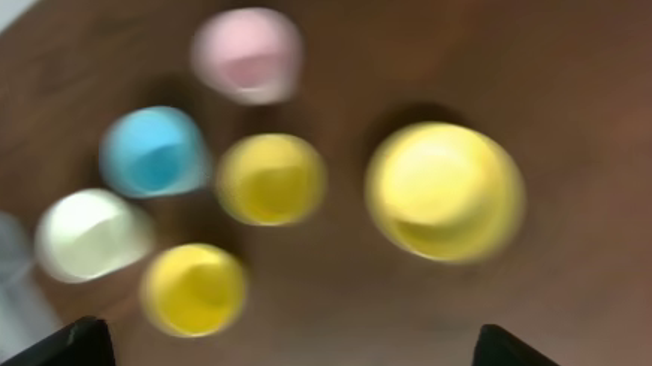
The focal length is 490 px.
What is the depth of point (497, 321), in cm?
44.5
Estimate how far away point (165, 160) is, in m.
0.46
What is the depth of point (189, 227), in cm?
49.6
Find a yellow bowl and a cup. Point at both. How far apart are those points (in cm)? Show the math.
Yellow bowl: pixel (444, 183), depth ~ 46.6 cm
Cup: pixel (96, 230), depth ~ 45.9 cm
Offset across the image ~ 33.6 cm
Depth offset = 46.6 - 45.9 = 0.7 cm
Distance = sqrt(offset across the image**2 + depth offset**2) = sqrt(33.6**2 + 0.7**2) = 33.6 cm
